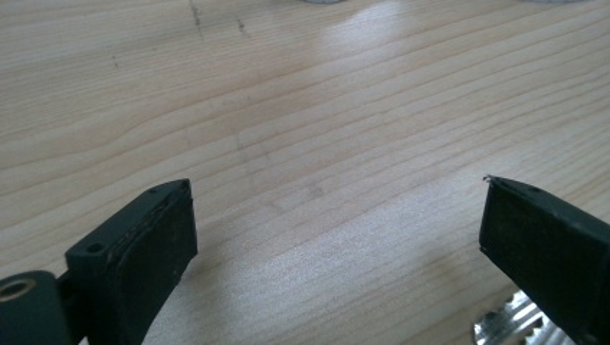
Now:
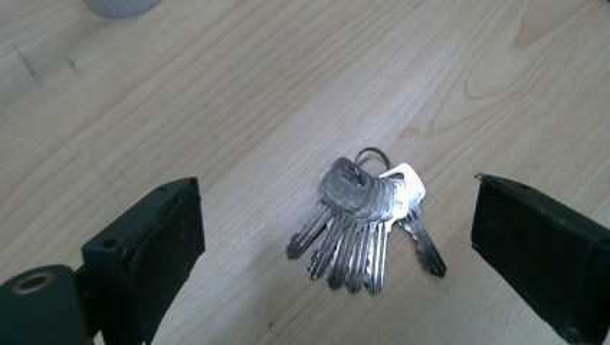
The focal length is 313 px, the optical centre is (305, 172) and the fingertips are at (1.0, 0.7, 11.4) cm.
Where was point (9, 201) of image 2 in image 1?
[123, 139]
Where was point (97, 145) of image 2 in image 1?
[244, 112]
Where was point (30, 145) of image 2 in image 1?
[169, 88]
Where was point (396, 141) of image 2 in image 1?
out of view
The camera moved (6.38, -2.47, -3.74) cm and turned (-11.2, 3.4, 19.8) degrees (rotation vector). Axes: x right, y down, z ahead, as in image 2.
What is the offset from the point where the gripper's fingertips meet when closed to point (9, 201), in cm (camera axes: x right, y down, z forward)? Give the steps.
Same point in image 1: (123, 139)
Lens distortion: small
With the camera's turn undone = (123, 139) rotated by (11.2, -3.4, -19.8) degrees = (82, 146)
Disparity in x = 82 - 9 = 73 px
Pixels from centre = 82 - 305 = -223 px
Depth = (focal length * move right - pixels from centre * move ahead) / disparity = (313 * 6.38 - (-223) * (-3.74)) / 73 = (1996.94 - 834.02) / 73 = 1162.92 / 73 = 15.9 cm
Right of the camera ~ -15.2 cm
Down from the camera ~ 1.5 cm
From the fingertips = (right, down, depth) - fingertips = (-15.2, 1.5, 15.9) - (1.0, 0.7, 11.4) = (-16.2, 0.8, 4.5) cm
Between the fingers? no
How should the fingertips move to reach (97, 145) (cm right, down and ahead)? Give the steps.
Same point in image 1: (244, 112)
Lens distortion: small
With the camera's turn undone = (244, 112) rotated by (11.2, -3.4, -19.8) degrees = (192, 75)
Disparity in x = 192 - 97 = 95 px
Pixels from centre = 192 - 305 = -113 px
Depth = (focal length * move right - pixels from centre * move ahead) / disparity = (313 * 6.38 - (-113) * (-3.74)) / 95 = (1996.94 - 422.62) / 95 = 1574.32 / 95 = 16.6 cm
Right of the camera = (x - centre x) * depth / focal length = (97 - 305) * 16.6 / 313 = -11.0 cm
Down from the camera = (y - centre y) * depth / focal length = (145 - 172) * 16.6 / 313 = -1.4 cm
From the fingertips = (right, down, depth) - fingertips = (-11.0, -1.4, 16.6) - (1.0, 0.7, 11.4) = (-12.0, -2.1, 5.2) cm
Between the fingers? no
